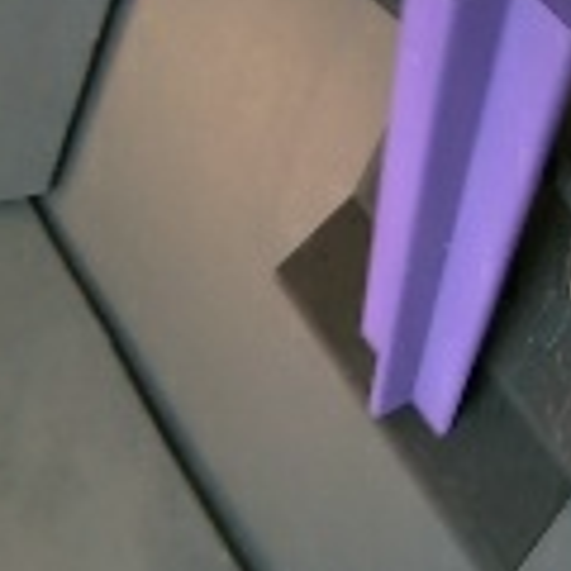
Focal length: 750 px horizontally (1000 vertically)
How much further away from here is the point at 21,187 than the point at 164,16? [millimeters] Format: JSON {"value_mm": 69}
Please give distance of the point at 516,154 from the point at 54,130. [millimeters] Format: JSON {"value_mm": 312}
how far between the point at 21,187 and the point at 421,549
[millimeters] Format: JSON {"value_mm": 268}
Which is the closer of the two, the point at 54,130 or the point at 421,549? Format: JSON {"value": "point at 421,549"}
